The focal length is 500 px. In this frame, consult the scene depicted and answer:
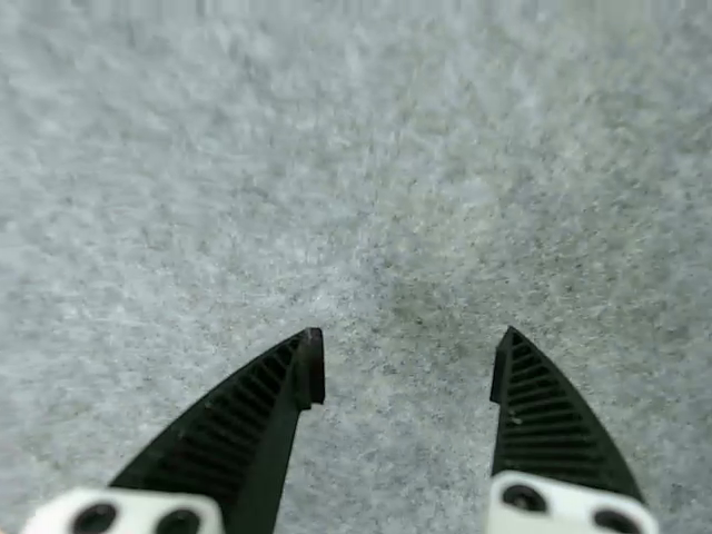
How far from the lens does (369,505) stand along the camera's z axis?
174mm

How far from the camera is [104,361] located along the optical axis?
0.158m

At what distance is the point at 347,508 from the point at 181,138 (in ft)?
0.432

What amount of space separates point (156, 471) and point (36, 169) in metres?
0.098

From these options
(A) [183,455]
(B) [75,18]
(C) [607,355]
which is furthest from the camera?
(C) [607,355]

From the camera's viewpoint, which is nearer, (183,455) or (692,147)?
(183,455)

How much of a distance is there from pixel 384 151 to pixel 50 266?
0.102 metres

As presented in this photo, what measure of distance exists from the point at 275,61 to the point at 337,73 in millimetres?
16

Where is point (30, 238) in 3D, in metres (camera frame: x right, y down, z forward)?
(-0.089, -0.006, 0.145)

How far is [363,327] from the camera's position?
0.497 ft

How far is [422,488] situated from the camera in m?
0.171

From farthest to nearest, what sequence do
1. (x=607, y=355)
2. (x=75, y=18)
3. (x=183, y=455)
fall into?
(x=607, y=355) > (x=75, y=18) > (x=183, y=455)

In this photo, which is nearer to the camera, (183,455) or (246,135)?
(183,455)

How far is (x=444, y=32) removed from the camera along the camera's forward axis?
0.420ft

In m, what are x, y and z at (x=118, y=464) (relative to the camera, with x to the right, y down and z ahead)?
(-0.075, 0.068, 0.171)

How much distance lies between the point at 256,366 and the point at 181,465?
0.031 metres

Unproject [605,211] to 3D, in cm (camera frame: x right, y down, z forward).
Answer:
(7.3, -1.3, 14.1)

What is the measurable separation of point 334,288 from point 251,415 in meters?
0.056

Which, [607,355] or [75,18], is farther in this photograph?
[607,355]

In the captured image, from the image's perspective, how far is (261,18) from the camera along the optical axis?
126mm

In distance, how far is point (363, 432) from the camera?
164mm

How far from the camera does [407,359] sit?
0.155 m

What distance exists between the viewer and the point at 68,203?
0.464ft
